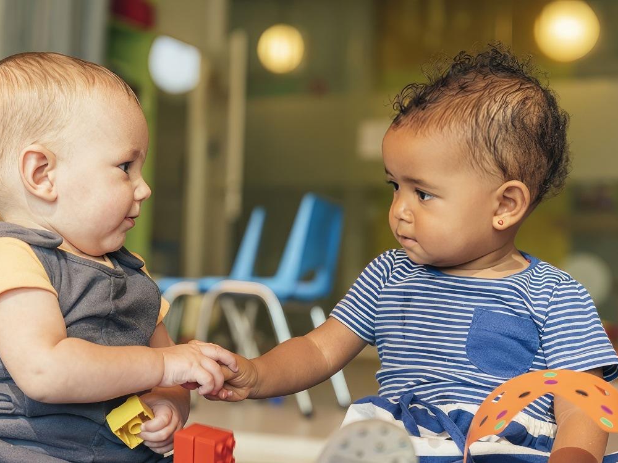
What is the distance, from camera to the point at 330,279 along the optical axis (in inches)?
118

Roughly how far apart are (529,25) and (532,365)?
490cm

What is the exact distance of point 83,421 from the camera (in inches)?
27.8

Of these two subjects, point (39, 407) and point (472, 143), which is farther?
point (472, 143)

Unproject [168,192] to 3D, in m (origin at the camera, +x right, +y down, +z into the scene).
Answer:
(-0.94, -0.26, 5.03)

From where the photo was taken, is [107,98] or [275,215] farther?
[275,215]

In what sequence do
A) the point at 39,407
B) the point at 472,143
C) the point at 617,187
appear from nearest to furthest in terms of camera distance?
the point at 39,407, the point at 472,143, the point at 617,187

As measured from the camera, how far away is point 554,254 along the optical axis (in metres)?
5.10

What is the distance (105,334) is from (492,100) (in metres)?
0.49

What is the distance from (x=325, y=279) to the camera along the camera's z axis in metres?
2.99

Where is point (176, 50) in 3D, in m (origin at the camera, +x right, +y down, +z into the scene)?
(-0.86, -1.17, 4.87)

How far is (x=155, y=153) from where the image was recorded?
476cm

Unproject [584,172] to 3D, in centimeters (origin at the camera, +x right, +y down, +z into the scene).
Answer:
(181, -39, 498)

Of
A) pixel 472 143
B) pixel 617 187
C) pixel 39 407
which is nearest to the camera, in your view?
pixel 39 407

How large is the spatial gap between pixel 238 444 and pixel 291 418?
0.50 meters

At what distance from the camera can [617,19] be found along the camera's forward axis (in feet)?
16.4

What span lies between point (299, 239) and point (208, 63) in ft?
9.35

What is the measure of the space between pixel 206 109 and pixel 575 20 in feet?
8.50

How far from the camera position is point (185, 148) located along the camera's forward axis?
16.9 feet

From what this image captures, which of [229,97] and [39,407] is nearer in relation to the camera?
[39,407]

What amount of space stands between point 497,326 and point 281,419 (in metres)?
1.72

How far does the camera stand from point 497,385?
807 millimetres

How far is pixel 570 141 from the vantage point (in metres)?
1.03
